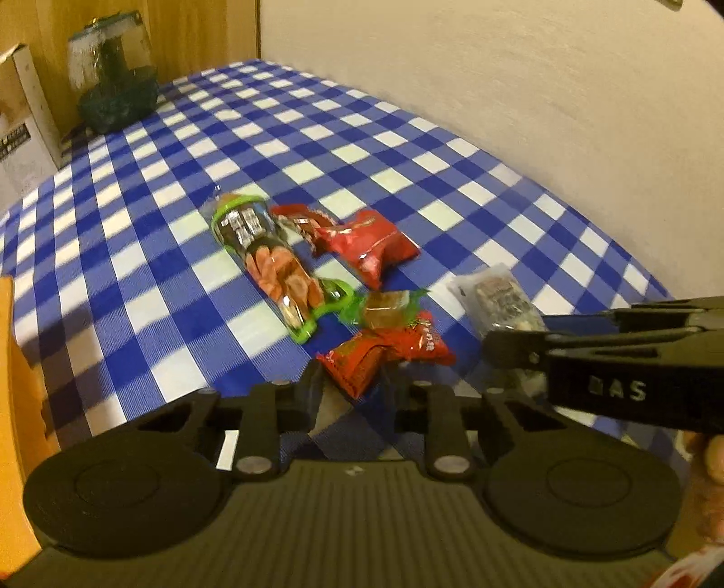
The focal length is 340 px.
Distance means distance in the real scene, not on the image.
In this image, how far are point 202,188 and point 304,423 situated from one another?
236 millimetres

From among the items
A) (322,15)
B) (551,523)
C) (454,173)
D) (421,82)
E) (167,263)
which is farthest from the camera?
(322,15)

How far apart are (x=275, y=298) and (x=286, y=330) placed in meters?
0.019

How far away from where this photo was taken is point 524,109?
0.267m

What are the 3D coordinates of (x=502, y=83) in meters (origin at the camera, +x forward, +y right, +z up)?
(0.268, 0.148, 0.201)

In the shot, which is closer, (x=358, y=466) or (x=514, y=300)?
(x=358, y=466)

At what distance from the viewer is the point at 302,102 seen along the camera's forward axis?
0.374 metres

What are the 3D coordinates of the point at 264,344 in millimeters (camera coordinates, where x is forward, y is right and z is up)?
(181, -49, -32)

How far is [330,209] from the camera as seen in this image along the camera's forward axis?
0.825 feet

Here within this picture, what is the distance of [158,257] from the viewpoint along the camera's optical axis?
0.699 feet

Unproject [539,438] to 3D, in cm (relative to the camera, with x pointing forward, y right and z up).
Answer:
(6.3, 4.3, -3.5)

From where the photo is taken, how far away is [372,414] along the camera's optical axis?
160 mm

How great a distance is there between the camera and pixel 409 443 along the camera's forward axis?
0.499ft

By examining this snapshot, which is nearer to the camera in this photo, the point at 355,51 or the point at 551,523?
the point at 551,523

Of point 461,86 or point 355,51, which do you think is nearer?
point 461,86

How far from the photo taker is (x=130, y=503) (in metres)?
0.041

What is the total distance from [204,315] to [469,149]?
299mm

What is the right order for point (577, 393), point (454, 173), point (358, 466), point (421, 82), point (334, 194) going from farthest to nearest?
point (421, 82), point (454, 173), point (334, 194), point (577, 393), point (358, 466)

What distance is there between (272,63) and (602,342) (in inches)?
24.02

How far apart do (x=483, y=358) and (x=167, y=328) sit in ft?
0.616

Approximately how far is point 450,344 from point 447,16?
12.86 inches

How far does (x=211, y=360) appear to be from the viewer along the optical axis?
17.1cm

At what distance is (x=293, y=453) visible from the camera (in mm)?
146
